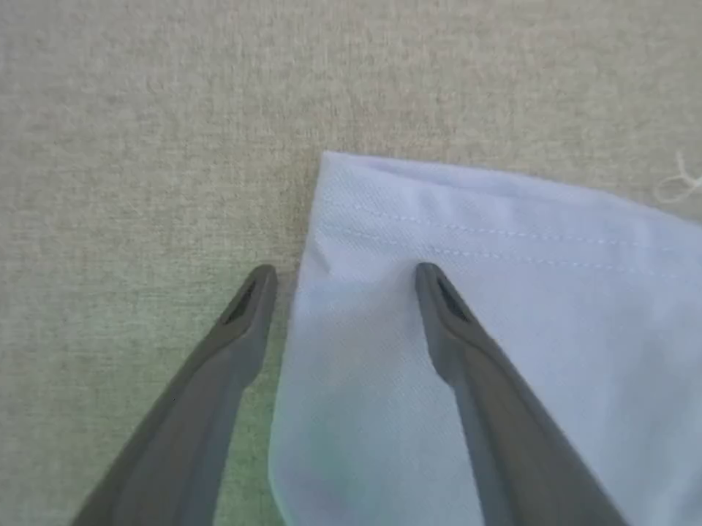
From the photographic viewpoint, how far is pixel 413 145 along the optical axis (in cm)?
10.8

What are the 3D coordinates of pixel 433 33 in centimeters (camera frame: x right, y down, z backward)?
(2.6, -7.2, -11.0)

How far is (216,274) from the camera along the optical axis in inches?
3.89

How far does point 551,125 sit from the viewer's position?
113 millimetres

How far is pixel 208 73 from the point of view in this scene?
100 millimetres

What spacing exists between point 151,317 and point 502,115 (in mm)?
121

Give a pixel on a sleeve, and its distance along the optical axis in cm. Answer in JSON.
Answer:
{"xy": [523, 306], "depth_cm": 10.9}

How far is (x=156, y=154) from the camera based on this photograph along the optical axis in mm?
98

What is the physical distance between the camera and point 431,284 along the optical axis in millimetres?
100

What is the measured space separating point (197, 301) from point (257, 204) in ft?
0.105

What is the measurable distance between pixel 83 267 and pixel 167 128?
0.047m

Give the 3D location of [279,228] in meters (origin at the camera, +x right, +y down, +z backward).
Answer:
(-0.021, -0.010, -0.103)

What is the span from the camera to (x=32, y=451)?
97 mm

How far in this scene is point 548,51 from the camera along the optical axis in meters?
0.113
